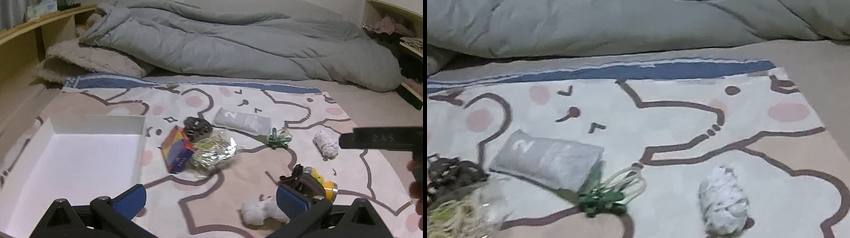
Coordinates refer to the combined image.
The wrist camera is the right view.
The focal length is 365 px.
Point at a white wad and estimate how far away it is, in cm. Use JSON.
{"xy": [724, 201], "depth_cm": 35.3}
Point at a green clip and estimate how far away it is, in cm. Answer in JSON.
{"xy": [601, 199], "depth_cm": 38.1}
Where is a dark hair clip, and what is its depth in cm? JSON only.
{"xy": [456, 173], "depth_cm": 38.7}
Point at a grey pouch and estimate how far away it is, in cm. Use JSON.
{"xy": [550, 157], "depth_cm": 42.2}
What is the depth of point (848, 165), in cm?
40.4
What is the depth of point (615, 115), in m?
0.52
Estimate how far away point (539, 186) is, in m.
0.42
